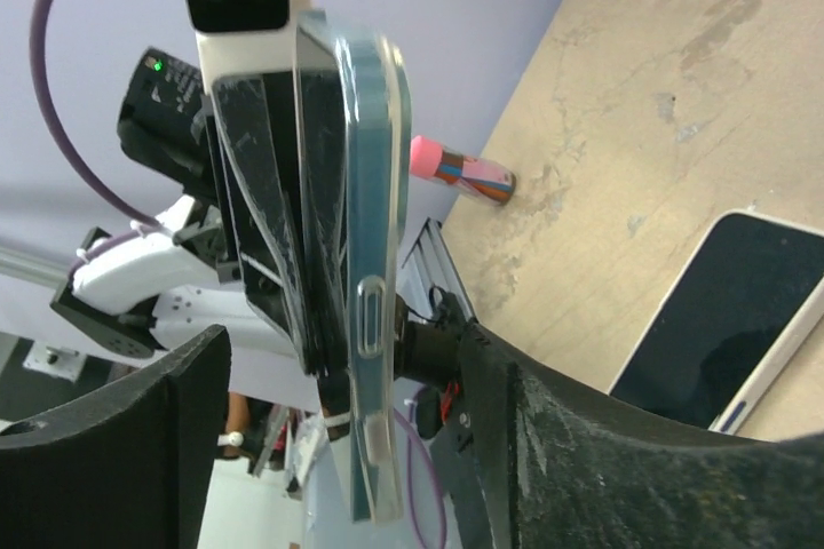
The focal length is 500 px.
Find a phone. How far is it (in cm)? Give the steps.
Position in the image: (744, 305)
Edges: (674, 286), (789, 358)
Apparent size = √((789 − 674)² + (358 − 286)²) = 136 px
Real size ≈ 7.2 cm
Depth = focal length × real size / apparent size = 500 × 7.2 / 136 = 26.5 cm
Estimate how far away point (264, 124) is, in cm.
19.9
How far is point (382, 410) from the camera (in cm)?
12.8
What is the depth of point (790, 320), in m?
0.233
